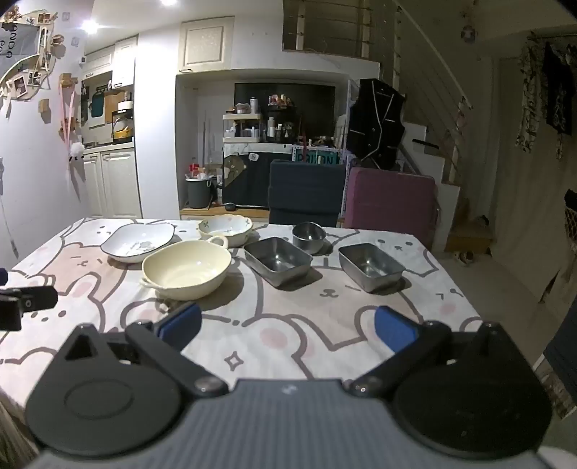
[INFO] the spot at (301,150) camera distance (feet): 7
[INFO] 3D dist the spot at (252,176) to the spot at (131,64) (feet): 5
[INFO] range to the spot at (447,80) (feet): 6
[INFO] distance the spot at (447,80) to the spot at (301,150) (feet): 5
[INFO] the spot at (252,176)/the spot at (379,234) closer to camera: spot at (379,234)
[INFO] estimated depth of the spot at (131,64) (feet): 6
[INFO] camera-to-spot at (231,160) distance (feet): 7
